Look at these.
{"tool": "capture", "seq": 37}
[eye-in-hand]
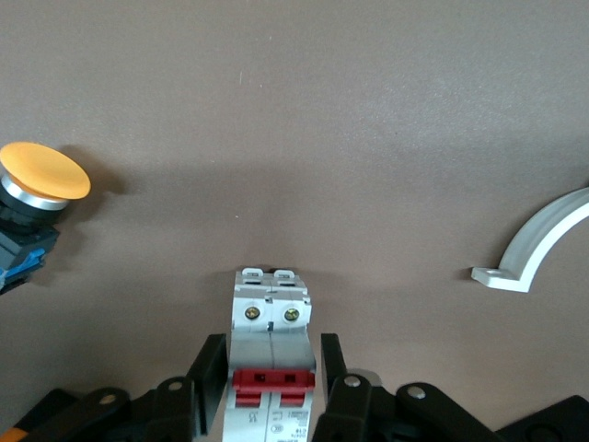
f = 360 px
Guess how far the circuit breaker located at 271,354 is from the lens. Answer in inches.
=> about 5.7 inches
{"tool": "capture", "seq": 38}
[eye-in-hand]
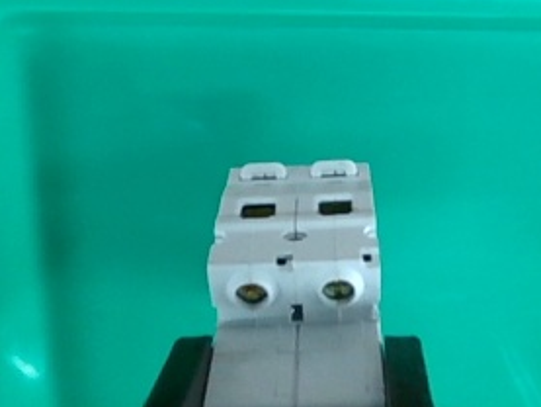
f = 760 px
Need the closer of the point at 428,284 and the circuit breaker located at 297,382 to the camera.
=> the circuit breaker located at 297,382
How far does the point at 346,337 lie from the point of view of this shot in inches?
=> about 6.4 inches
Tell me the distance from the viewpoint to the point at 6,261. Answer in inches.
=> about 12.7 inches
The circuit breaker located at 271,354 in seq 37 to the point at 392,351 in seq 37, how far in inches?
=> about 3.8 inches
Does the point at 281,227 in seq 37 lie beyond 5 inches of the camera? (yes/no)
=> yes
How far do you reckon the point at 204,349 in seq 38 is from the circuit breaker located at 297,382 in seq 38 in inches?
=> about 0.8 inches
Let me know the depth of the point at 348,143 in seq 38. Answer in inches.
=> about 12.4 inches
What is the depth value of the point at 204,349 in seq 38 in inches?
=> about 6.2 inches
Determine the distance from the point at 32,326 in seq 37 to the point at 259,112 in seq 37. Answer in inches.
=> about 7.2 inches
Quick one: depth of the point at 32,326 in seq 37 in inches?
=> about 8.2 inches
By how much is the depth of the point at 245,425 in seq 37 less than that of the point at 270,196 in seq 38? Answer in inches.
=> 1.9 inches
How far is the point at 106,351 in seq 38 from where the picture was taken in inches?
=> about 14.0 inches
